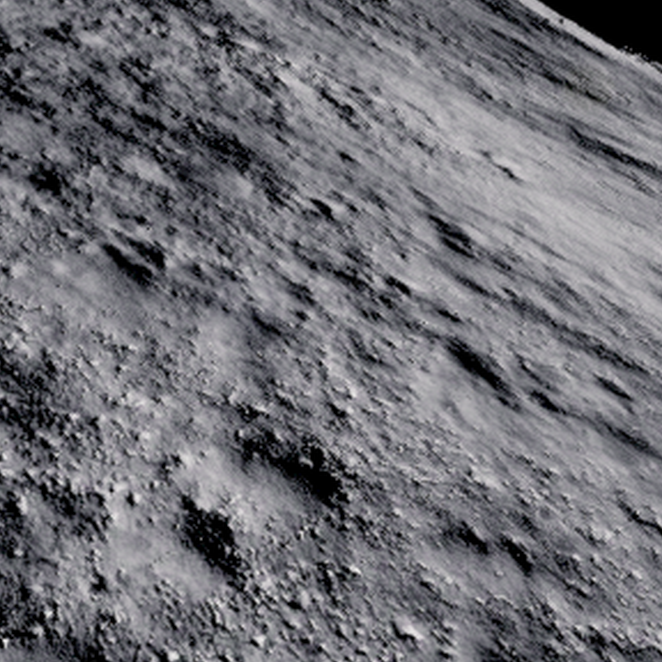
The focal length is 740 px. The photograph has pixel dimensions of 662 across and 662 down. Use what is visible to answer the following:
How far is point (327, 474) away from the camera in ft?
20.8

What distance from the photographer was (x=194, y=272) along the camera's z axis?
8805 mm

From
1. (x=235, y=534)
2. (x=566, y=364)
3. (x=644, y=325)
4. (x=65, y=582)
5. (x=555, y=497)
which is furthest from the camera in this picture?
(x=644, y=325)

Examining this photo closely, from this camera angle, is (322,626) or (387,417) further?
(387,417)

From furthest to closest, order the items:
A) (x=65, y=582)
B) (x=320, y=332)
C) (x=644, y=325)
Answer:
(x=644, y=325) → (x=320, y=332) → (x=65, y=582)

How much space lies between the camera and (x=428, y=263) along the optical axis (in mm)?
11311

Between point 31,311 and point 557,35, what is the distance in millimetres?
62125

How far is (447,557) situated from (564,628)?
96cm

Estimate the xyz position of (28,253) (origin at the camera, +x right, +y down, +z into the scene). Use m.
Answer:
(-3.04, -0.87, 8.11)

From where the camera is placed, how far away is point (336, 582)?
5.48 m

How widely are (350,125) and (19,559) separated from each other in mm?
14914

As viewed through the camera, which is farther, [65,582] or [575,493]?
[575,493]

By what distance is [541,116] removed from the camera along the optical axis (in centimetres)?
3080

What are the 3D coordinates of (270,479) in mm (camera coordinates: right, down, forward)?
(-414, 1071, 6134)

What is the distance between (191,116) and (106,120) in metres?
2.22

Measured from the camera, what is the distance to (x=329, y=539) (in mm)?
5784

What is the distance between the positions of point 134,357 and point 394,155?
11278mm

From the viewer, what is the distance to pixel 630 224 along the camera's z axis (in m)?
18.7

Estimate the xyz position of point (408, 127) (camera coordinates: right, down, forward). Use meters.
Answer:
(2.20, -5.79, 20.19)

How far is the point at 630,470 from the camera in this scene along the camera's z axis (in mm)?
7714

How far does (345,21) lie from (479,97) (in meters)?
8.66

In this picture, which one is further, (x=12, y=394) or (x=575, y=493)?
(x=575, y=493)

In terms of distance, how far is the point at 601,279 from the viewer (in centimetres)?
1335
